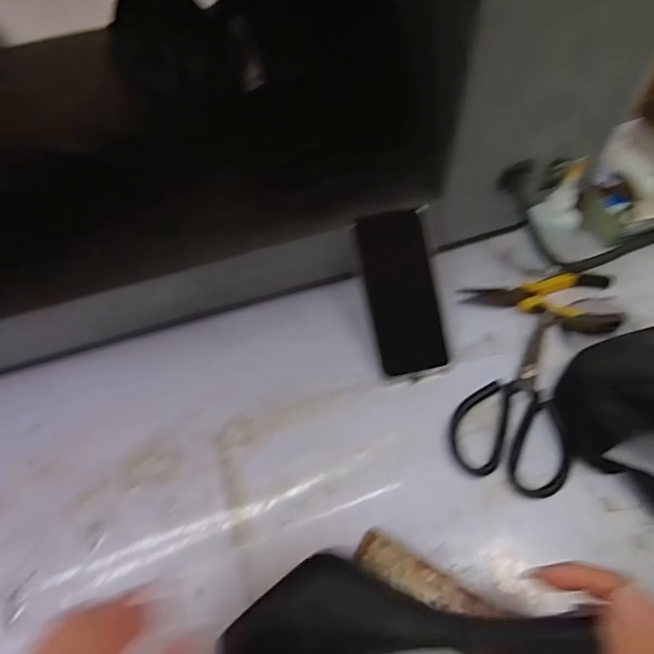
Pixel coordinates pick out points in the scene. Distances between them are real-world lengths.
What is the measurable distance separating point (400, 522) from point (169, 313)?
0.998 feet

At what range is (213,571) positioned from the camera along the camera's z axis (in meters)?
0.378

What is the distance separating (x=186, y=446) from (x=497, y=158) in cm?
40.1

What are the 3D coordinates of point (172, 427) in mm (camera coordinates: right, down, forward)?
(-146, 94, 440)

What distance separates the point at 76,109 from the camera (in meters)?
0.504

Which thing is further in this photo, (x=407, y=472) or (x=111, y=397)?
(x=111, y=397)

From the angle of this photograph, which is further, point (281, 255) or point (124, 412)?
point (281, 255)

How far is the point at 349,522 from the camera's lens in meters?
0.394

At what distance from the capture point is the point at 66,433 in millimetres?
445

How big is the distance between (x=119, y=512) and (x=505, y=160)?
1.575ft

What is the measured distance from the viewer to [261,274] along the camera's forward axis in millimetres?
504

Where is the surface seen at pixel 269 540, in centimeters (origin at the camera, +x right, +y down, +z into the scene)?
(-4.8, 17.8, 38.7)

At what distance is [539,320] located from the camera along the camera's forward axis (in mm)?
479

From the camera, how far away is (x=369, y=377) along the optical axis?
1.533 ft

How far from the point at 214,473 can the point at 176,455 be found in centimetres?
4.0

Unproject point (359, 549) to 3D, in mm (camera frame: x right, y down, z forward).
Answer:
(26, 177, 368)

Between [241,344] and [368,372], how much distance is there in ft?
0.455

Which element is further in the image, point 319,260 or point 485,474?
point 319,260

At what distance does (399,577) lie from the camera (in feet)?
1.144

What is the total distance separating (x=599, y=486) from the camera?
15.45 inches

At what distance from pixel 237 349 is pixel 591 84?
1.350 feet
